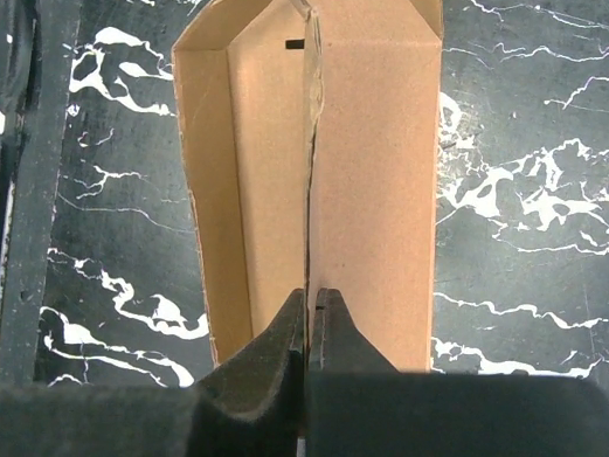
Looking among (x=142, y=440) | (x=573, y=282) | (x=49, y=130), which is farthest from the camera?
(x=49, y=130)

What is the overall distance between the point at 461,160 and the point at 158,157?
17.0 centimetres

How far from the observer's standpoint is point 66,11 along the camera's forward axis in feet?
0.955

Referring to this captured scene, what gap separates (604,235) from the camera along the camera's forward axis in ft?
0.875

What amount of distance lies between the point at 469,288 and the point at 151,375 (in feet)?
0.662

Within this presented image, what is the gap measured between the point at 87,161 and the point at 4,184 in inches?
2.26

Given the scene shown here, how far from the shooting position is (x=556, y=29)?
253mm

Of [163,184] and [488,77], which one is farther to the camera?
[163,184]

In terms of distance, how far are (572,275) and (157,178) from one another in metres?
0.242

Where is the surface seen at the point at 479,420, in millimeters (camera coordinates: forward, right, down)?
(31, 11, 12)

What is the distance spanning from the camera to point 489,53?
0.854ft

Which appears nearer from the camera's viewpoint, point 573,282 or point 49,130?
point 573,282

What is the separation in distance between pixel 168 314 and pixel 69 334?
0.067m

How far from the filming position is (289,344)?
0.098 m

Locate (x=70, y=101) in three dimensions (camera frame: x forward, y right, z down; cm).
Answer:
(29.8, -13.2, -7.2)

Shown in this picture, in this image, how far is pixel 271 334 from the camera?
0.104 metres

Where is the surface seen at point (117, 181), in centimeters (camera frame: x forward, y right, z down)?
(30.2, -10.8, -2.7)

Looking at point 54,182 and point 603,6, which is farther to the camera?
point 54,182

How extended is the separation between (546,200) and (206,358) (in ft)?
0.719

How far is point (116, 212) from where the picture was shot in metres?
0.306

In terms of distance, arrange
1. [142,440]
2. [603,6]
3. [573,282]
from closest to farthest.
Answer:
[142,440] < [603,6] < [573,282]

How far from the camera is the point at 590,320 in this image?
276 mm

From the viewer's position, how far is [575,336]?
27.8cm
